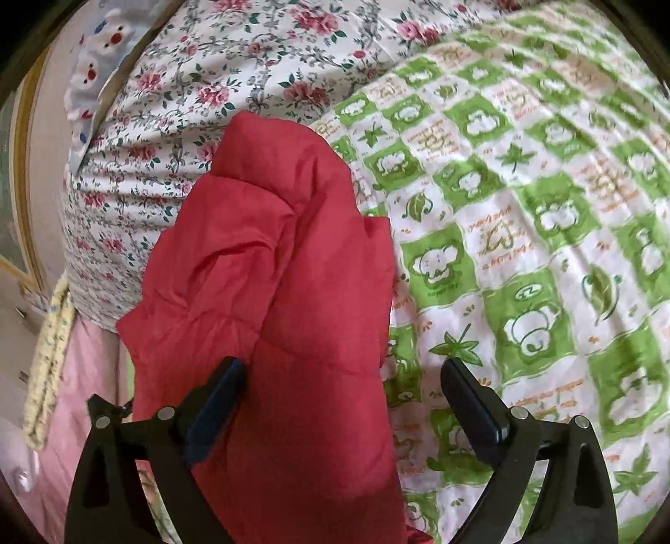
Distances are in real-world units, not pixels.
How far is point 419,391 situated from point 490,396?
0.164 ft

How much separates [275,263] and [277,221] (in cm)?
2.6

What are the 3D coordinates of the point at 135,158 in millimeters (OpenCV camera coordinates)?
(-290, -182, 245)

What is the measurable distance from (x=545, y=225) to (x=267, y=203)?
15.1cm

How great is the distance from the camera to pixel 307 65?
0.197m

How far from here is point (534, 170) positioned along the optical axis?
0.107m

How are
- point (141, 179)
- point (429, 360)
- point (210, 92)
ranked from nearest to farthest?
point (429, 360)
point (210, 92)
point (141, 179)

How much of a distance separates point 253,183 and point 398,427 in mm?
163

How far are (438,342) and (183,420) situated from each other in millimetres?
117

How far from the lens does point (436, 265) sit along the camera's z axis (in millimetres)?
136

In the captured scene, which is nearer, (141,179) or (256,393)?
(256,393)

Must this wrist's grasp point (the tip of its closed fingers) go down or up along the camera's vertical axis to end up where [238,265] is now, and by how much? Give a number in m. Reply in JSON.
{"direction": "up", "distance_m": 0.048}

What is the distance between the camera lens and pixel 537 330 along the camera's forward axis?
0.087 m

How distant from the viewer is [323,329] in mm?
91

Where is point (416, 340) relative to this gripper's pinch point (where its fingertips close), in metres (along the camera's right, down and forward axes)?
(0.040, -0.008, 0.002)

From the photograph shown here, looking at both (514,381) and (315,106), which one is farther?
(315,106)

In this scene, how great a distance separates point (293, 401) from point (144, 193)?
0.388 metres

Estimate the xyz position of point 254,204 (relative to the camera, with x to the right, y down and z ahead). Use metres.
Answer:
(-0.049, -0.047, 0.138)

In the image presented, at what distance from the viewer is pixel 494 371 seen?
96 millimetres

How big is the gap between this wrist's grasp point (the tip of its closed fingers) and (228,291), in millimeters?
70

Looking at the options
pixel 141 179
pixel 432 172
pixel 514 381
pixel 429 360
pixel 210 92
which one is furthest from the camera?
pixel 141 179

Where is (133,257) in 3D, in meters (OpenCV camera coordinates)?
(-0.391, -0.054, 0.371)

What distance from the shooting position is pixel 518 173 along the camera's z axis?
11.4 centimetres

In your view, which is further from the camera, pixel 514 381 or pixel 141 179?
pixel 141 179

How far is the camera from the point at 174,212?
1.083 feet

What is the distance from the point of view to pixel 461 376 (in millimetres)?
89

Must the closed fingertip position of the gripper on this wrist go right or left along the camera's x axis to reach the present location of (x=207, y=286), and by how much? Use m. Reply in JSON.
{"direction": "left", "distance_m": 0.078}
